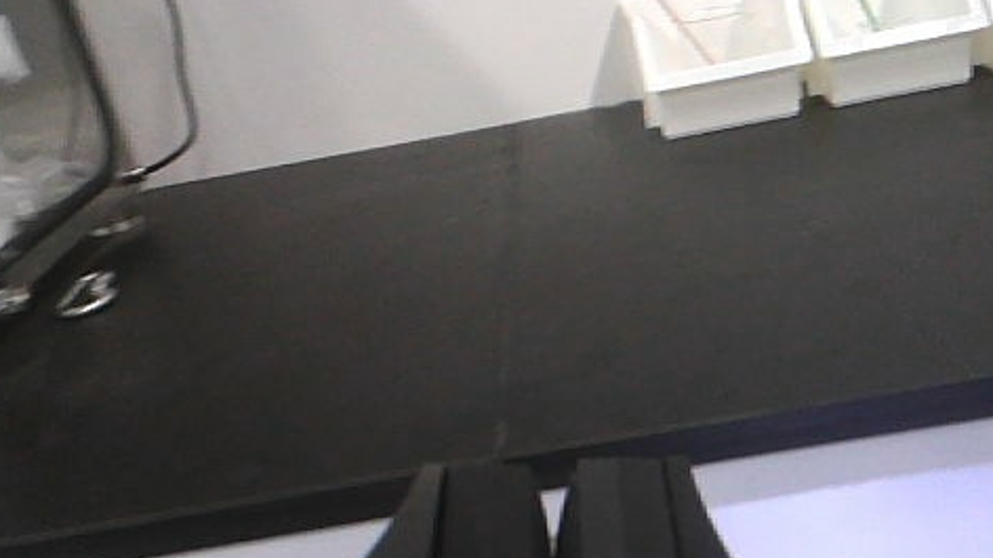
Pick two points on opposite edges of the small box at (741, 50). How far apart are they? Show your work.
True span ≈ 15.4 cm
Opposite edges: (641, 69), (809, 38)
Span in the image = √((809 - 641)² + (69 - 38)²) = 171 px
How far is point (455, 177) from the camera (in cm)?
99.6
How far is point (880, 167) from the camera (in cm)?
79.3
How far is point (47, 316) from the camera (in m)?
0.827
